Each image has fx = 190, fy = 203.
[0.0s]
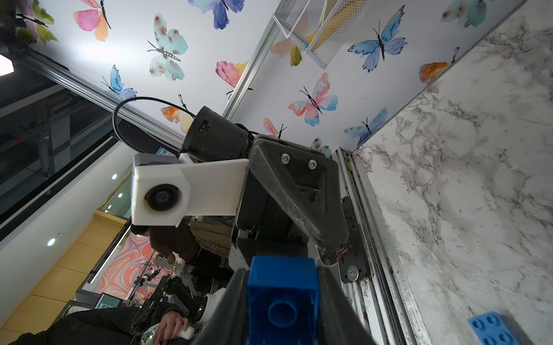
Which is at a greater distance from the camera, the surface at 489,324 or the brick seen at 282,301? surface at 489,324
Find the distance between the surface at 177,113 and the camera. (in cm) 65.7
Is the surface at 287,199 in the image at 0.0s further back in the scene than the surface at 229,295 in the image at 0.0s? Yep.
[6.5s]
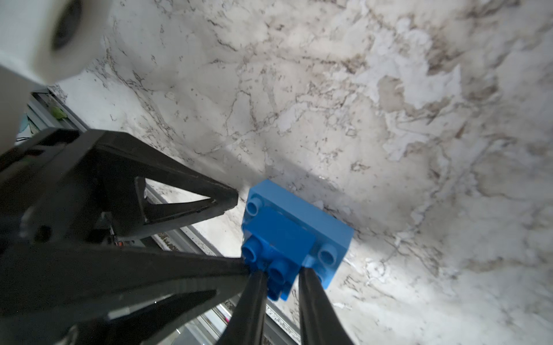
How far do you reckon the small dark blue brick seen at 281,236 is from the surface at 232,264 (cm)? 2.7
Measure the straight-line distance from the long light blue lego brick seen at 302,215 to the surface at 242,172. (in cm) 5.9
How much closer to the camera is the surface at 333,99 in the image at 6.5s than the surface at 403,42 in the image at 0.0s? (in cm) 39.4
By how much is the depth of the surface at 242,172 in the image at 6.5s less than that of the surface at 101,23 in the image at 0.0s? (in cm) 36.6
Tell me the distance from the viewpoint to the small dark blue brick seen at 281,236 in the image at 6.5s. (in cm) 9.6
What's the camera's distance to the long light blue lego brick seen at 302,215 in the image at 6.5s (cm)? 10.5
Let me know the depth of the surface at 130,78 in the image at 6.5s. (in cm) 18.4
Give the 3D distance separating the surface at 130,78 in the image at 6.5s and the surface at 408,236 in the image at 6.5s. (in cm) 25.2
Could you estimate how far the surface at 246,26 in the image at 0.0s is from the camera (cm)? 48.2
